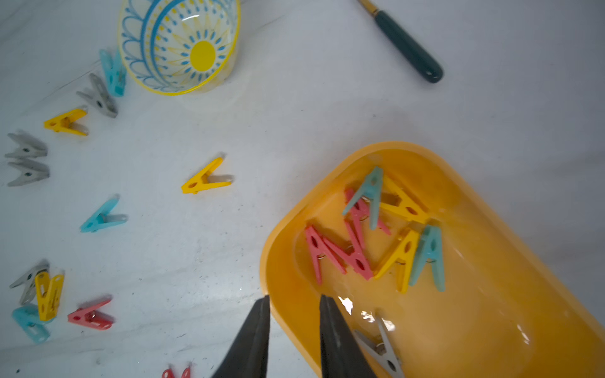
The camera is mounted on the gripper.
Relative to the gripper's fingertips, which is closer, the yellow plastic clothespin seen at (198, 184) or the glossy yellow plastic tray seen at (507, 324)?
yellow plastic clothespin
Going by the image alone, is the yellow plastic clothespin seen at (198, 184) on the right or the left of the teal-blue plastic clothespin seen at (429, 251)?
left
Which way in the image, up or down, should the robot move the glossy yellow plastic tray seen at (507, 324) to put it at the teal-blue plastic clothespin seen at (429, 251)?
up
